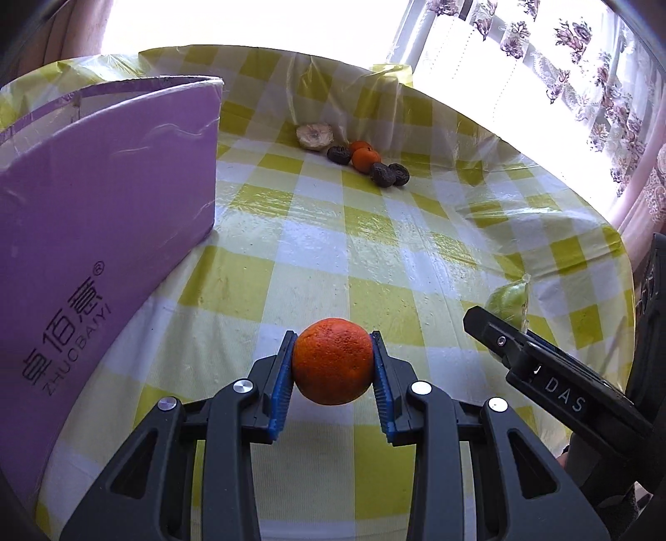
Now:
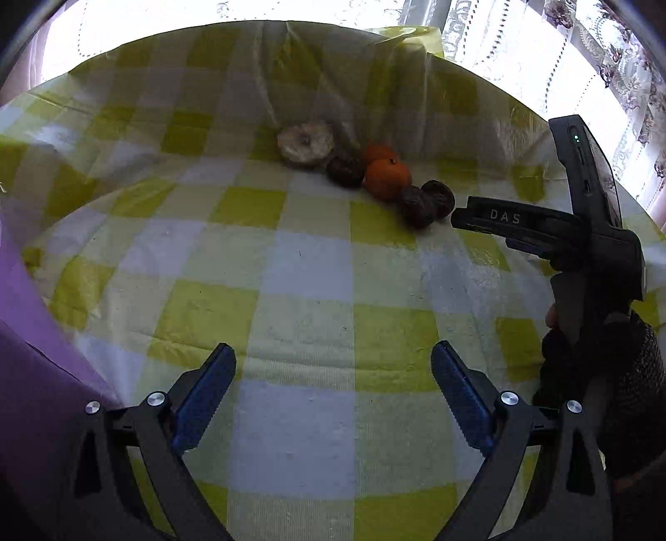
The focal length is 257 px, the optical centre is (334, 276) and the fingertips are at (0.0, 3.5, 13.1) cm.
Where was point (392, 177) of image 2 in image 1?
[369, 158]
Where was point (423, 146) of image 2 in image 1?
[392, 145]
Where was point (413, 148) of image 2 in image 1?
[385, 146]
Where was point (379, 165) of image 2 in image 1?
[361, 151]
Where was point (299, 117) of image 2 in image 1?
[311, 119]
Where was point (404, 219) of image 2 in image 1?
[375, 184]
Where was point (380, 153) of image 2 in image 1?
[362, 145]
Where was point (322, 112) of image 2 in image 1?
[327, 118]
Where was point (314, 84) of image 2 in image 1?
[324, 99]
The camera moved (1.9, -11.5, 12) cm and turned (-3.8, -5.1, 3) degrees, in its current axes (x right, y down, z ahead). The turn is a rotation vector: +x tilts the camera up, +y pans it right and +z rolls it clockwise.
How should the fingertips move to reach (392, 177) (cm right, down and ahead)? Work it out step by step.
Match in image 1: (369, 158)
Lens distortion: too large to triangulate
Depth ~ 22.4 cm
Right of the camera ~ 5.4 cm
Down from the camera ~ -9.2 cm
Offset = (right, down, depth) - fingertips = (5.4, -9.2, 22.4) - (0.0, 3.5, 13.1) = (5.4, -12.7, 9.3) cm
Is that point where the fingertips would close? no
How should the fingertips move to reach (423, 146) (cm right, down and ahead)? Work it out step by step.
Match in image 1: (392, 145)
Lens distortion: too large to triangulate
Depth ~ 27.8 cm
Right of the camera ~ 11.1 cm
Down from the camera ~ -16.2 cm
Offset = (right, down, depth) - fingertips = (11.1, -16.2, 27.8) - (0.0, 3.5, 13.1) = (11.1, -19.7, 14.7) cm
Is that point where the fingertips would close? no
